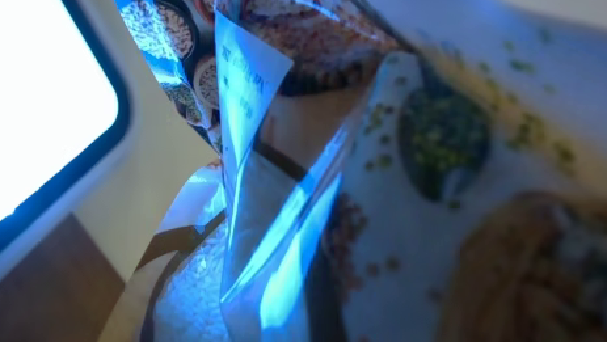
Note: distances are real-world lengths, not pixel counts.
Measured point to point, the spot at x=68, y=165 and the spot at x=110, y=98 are 3.0 cm apart.
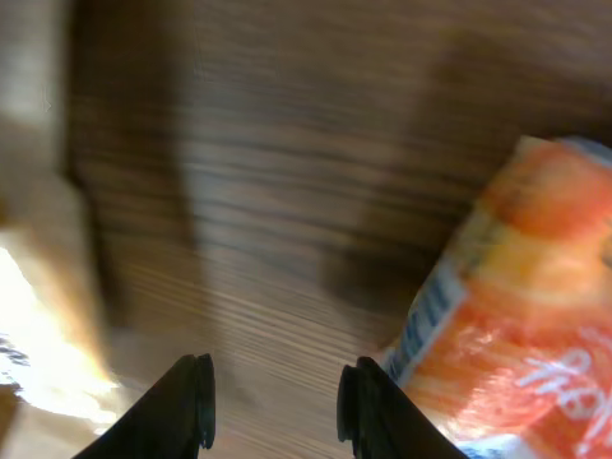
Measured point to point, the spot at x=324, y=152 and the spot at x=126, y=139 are 5.3 cm apart.
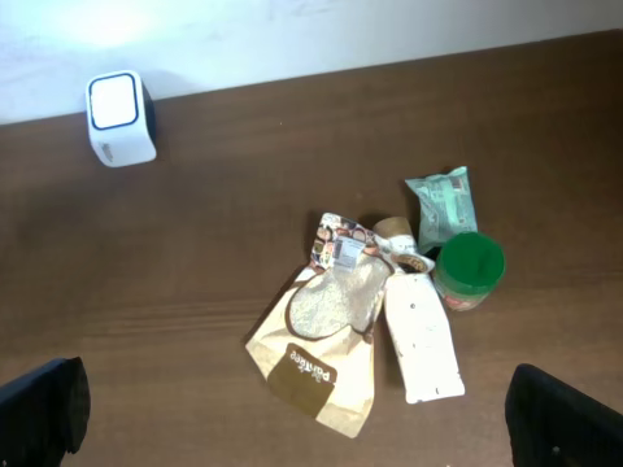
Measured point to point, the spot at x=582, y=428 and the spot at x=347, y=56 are 70.0 cm apart.
